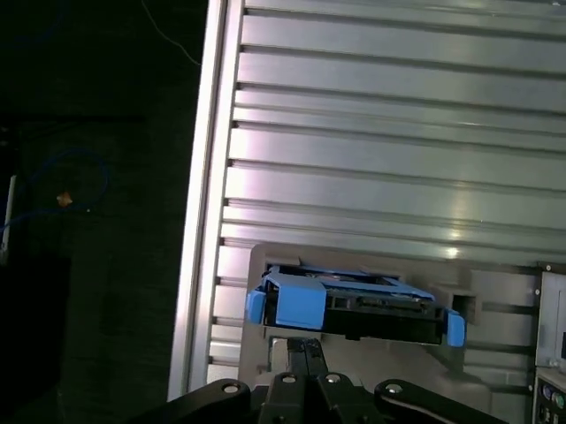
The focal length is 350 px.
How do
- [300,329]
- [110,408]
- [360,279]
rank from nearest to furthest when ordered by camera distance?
[300,329], [360,279], [110,408]

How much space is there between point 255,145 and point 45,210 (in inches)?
44.05

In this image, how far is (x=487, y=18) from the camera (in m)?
0.352

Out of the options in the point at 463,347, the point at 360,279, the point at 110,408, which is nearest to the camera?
the point at 360,279

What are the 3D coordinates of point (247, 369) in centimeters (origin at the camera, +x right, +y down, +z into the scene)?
(-3.5, 14.9, 33.6)

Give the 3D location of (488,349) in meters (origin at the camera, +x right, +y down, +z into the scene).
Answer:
(0.204, 0.133, 0.344)

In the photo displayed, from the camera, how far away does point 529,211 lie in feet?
1.139

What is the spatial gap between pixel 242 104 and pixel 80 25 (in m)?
1.187

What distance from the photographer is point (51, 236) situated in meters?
1.161

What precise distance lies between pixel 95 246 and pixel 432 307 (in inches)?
47.13

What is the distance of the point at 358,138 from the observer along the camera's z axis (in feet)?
1.156

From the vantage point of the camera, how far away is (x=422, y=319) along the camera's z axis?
19.4cm

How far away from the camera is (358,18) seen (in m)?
0.355

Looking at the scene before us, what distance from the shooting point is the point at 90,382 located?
1142 millimetres

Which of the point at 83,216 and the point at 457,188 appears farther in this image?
the point at 83,216

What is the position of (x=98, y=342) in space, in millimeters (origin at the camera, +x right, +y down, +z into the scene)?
(-611, 419, 1146)

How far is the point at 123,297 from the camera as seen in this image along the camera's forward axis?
1150mm

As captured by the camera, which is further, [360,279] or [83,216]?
[83,216]

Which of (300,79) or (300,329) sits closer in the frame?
(300,329)

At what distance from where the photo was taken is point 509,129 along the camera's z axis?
351 millimetres

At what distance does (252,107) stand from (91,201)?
3.325 ft

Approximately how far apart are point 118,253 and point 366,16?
1.073 meters

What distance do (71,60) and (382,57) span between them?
1226mm
